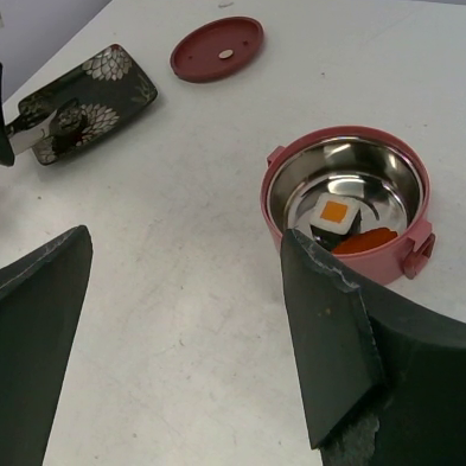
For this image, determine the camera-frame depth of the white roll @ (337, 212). About 0.437m
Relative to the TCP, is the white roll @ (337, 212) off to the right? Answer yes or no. Yes
